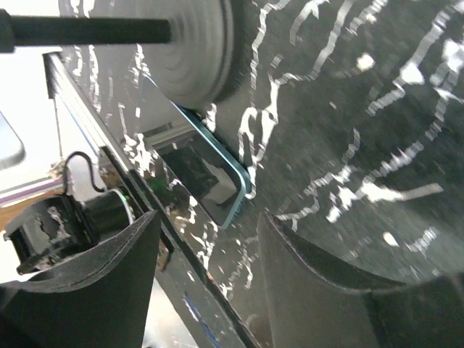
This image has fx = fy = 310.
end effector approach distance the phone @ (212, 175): 8.9 centimetres
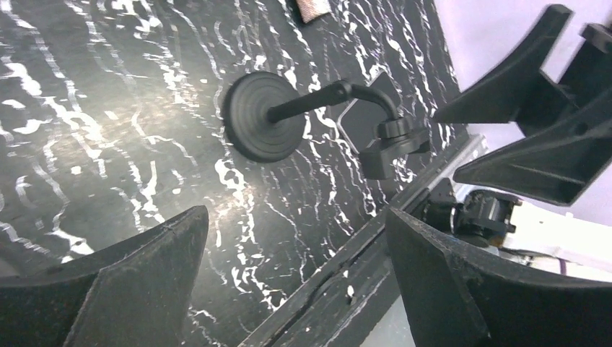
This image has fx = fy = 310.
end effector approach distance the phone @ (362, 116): 31.2 centimetres
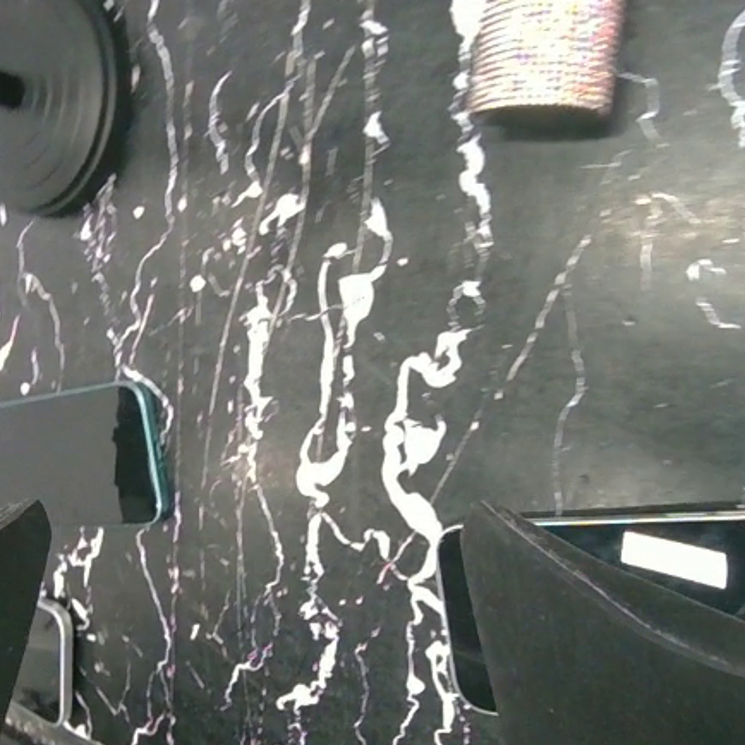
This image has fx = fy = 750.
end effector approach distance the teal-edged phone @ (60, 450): 16.1 centimetres
